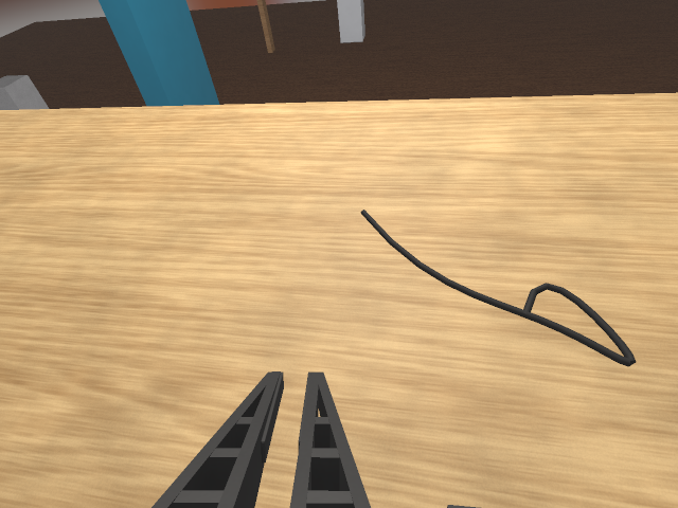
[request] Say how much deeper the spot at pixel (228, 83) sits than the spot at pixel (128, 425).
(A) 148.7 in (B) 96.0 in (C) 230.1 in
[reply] B
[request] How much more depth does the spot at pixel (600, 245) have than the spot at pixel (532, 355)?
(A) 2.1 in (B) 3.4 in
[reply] A
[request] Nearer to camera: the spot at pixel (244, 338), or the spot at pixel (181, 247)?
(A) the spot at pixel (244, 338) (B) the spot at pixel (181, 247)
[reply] A
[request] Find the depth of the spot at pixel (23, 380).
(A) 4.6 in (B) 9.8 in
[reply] B
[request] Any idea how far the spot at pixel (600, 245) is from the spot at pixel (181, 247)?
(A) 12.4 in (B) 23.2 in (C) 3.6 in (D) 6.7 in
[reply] A
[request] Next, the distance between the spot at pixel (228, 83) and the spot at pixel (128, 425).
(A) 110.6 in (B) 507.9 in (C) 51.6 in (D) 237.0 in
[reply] A
